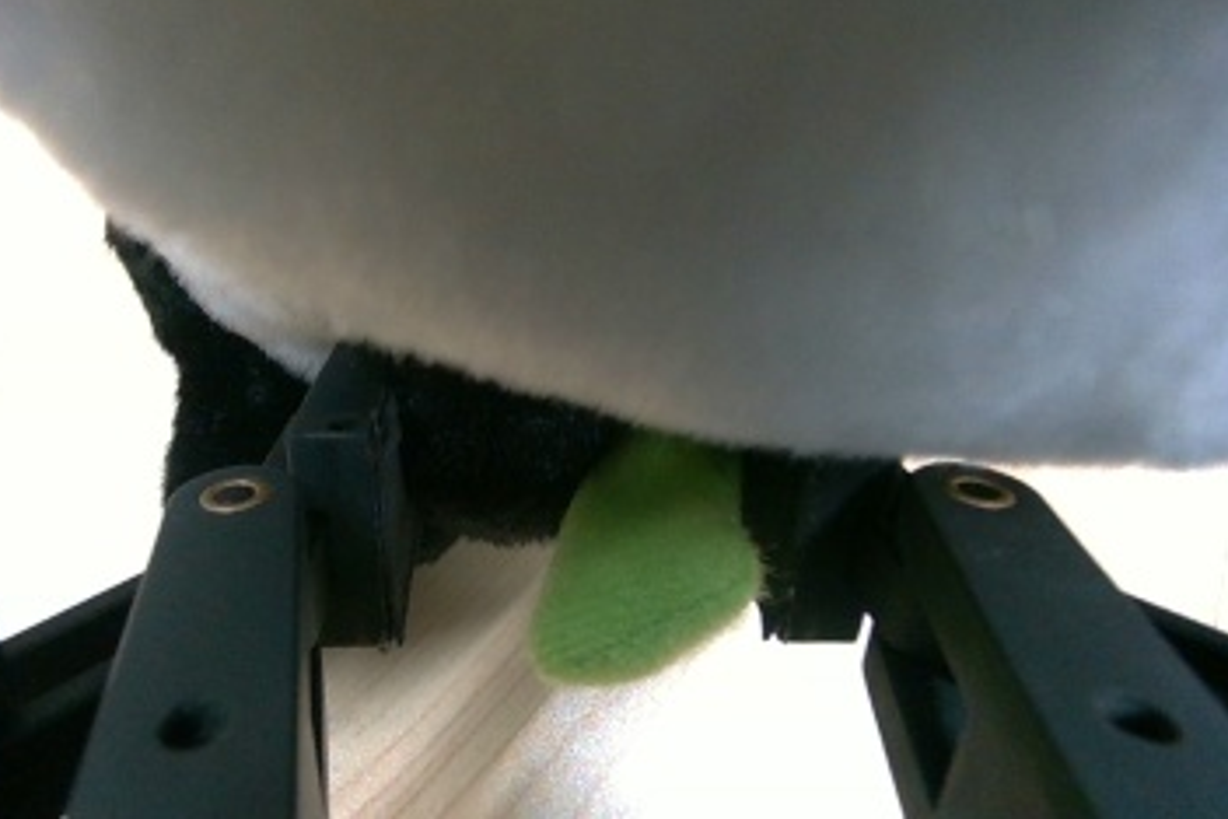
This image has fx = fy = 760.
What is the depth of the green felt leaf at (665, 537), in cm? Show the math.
Actual size ≈ 2.7 cm
Edges: (624, 679), (692, 447)
Size in pixels = √((692 − 624)² + (679 − 447)²) = 242 px
Distance = focal length × actual size ÷ size in pixels = 760 × 2.7 ÷ 242 = 8.5 cm
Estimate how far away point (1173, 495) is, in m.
0.167
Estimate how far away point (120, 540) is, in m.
0.124
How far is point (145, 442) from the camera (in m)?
0.134
